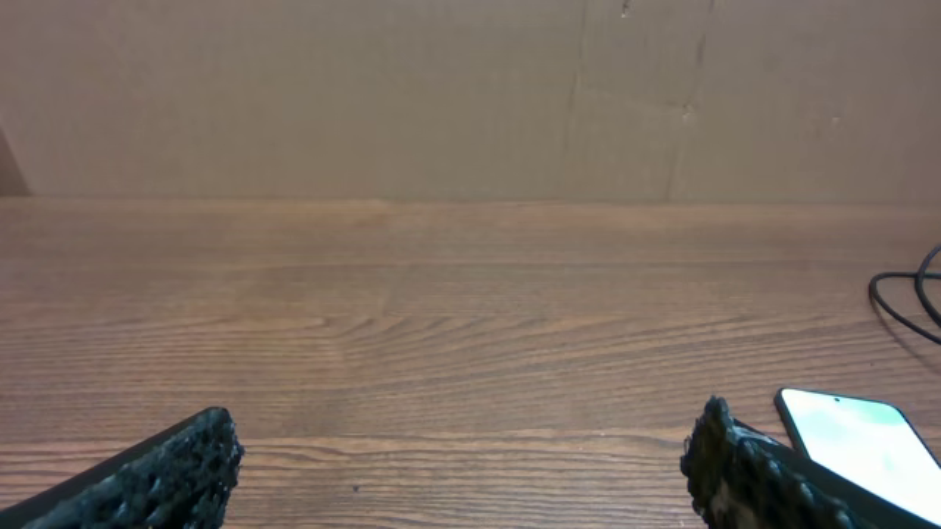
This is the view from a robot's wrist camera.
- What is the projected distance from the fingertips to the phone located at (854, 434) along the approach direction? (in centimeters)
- 15 centimeters.
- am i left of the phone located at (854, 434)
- Yes.
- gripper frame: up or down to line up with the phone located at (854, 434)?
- Down.
